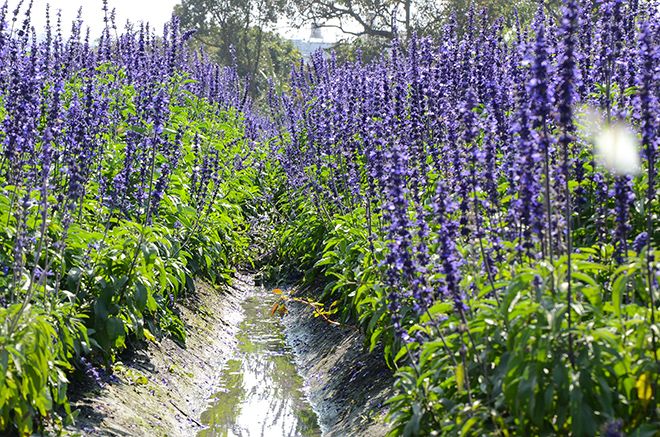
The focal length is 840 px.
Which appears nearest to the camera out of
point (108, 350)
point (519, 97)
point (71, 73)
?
point (519, 97)

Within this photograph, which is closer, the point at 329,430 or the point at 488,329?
the point at 488,329

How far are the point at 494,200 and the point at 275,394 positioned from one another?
4.00 metres

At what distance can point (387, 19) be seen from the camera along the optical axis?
4400 centimetres

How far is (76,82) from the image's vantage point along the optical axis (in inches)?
487

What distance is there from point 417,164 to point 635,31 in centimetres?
284

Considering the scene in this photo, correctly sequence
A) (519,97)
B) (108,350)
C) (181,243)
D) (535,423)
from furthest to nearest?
(181,243), (108,350), (519,97), (535,423)

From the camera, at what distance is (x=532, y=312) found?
13.3 ft

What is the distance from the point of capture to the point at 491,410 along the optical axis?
4035mm

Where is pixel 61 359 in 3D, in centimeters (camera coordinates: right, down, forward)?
(-193, 101, 602)

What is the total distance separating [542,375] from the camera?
3.97 m

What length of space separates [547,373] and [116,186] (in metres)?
4.56

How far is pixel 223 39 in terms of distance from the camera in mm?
58281

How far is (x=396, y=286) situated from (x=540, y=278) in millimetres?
1861

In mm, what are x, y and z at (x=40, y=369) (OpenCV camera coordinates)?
(-1654, 863, 4777)

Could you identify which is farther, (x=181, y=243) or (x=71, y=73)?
(x=71, y=73)

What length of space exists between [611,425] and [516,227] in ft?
8.03

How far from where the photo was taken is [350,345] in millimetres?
8578

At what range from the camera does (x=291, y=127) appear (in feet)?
43.6

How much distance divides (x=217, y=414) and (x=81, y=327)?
8.09 feet

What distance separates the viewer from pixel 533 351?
3.94 metres

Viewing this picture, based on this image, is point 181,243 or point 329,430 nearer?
point 329,430

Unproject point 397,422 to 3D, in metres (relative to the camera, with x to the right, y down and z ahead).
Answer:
(0.39, 1.19, 4.87)
